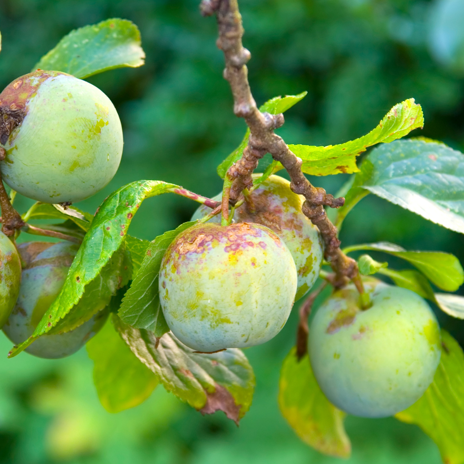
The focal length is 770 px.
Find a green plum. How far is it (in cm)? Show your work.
Location: (375, 350)
Edge pixels: (324, 391), (428, 305)
Size in pixels = sqrt((428 - 324)^2 + (391 - 305)^2) = 135 px
True size ≈ 4.1 cm
Depth = focal length * true size / size in pixels = 770 * 4.1 / 135 = 23.4 cm
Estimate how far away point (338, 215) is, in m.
0.254
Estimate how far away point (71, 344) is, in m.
0.224
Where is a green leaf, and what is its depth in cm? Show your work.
Location: (97, 248)
Edge pixels: (12, 356), (146, 180)
Size in pixels = sqrt((146 - 12)^2 + (356 - 180)^2) = 221 px
True size ≈ 5.5 cm
Depth = focal length * true size / size in pixels = 770 * 5.5 / 221 = 19.2 cm
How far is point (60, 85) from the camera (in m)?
0.197
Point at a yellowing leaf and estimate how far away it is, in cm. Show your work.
Location: (311, 409)
Edge pixels: (284, 360), (338, 456)
Size in pixels = sqrt((338 - 284)^2 + (456 - 360)^2) = 110 px
True size ≈ 3.9 cm
Depth = focal length * true size / size in pixels = 770 * 3.9 / 110 = 27.3 cm
